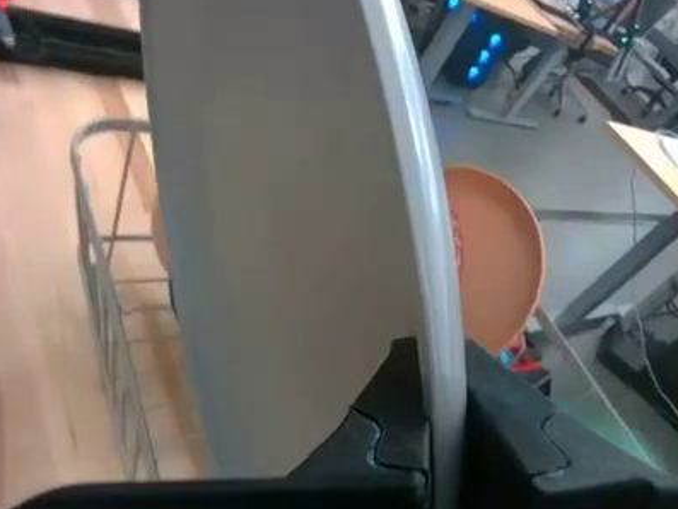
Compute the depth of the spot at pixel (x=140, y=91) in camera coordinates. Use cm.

Approx. 64.7 centimeters

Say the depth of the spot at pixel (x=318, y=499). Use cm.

Approx. 3.6 centimeters

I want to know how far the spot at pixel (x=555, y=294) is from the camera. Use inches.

Approx. 91.9 inches

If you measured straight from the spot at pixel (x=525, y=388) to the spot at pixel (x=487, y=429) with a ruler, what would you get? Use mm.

Approx. 12 millimeters

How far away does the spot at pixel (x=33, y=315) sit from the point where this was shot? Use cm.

Approx. 41.4 centimeters

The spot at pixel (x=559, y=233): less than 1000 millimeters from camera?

Nope

